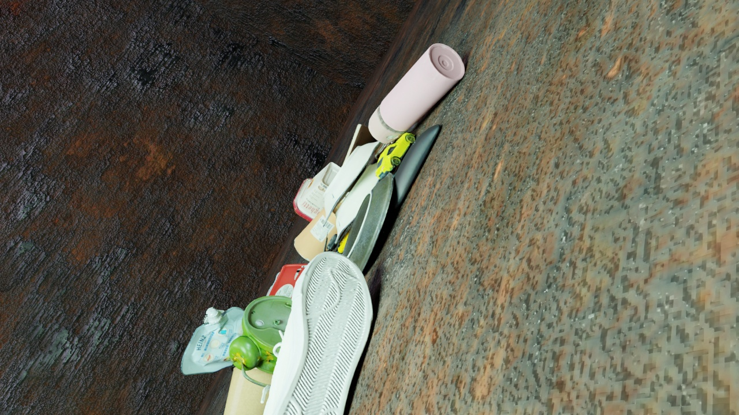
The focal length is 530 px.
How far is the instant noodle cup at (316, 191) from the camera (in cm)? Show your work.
Edges: (331, 162), (303, 218)
Real span parallel to the image plane ≈ 14.7 cm
Apparent span = √((331 − 303)² + (218 − 162)²) = 63 px
Depth = focal length × real span / apparent span = 530 × 14.7 / 63 = 123.7 cm
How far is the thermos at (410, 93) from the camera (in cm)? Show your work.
Edges: (456, 51), (372, 136)
Real span parallel to the image plane ≈ 19.1 cm
Apparent span = √((456 − 372)² + (136 − 51)²) = 120 px
Depth = focal length × real span / apparent span = 530 × 19.1 / 120 = 84.4 cm
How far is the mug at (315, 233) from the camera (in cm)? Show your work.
Edges: (335, 213), (298, 253)
Real span parallel to the image plane ≈ 11.4 cm
Apparent span = √((335 − 298)² + (253 − 213)²) = 54 px
Depth = focal length × real span / apparent span = 530 × 11.4 / 54 = 111.9 cm
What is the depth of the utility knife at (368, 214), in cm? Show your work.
Edges: (394, 176), (344, 255)
Real span parallel to the image plane ≈ 16.2 cm
Apparent span = √((394 − 344)² + (255 − 176)²) = 93 px
Depth = focal length × real span / apparent span = 530 × 16.2 / 93 = 92.3 cm
